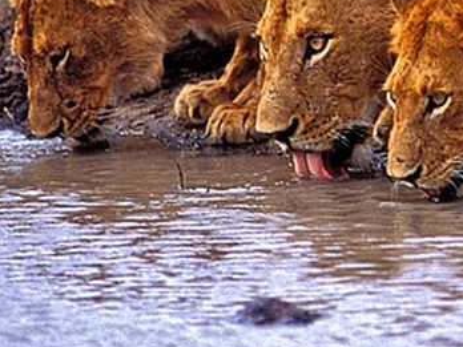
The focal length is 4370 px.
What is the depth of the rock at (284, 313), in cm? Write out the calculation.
Edge pixels: (236, 314), (322, 315)
Actual span ~ 21.7 cm
Apparent span = sqrt((322 - 236)**2 + (315 - 314)**2) = 86 px
Depth = focal length * actual span / apparent span = 4370 * 21.7 / 86 = 1102.7 cm
